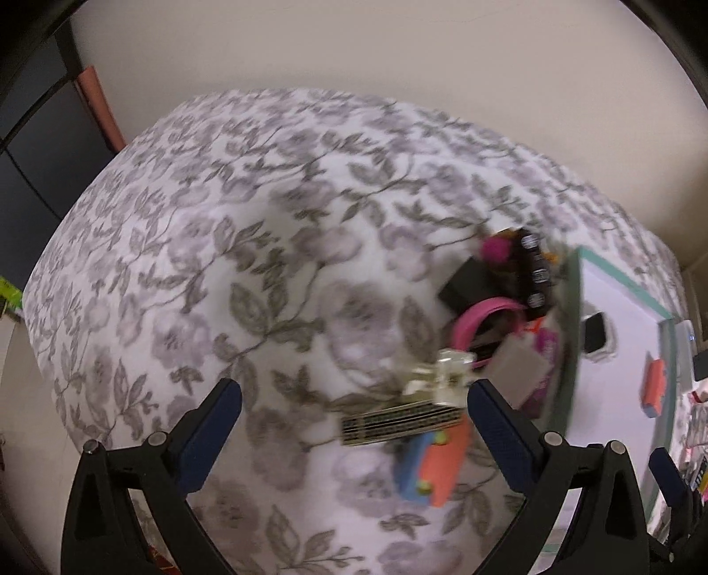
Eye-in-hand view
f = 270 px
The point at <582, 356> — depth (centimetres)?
19.3 centimetres, roughly.
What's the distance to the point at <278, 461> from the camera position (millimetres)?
About 173 millimetres from the camera.
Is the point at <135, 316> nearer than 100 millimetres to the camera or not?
nope
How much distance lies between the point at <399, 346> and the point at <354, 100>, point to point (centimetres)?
They're about 43.4 centimetres apart.
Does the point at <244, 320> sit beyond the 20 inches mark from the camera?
nope
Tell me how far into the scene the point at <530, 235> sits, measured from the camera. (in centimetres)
It's roughly 17.0 centimetres from the lens.
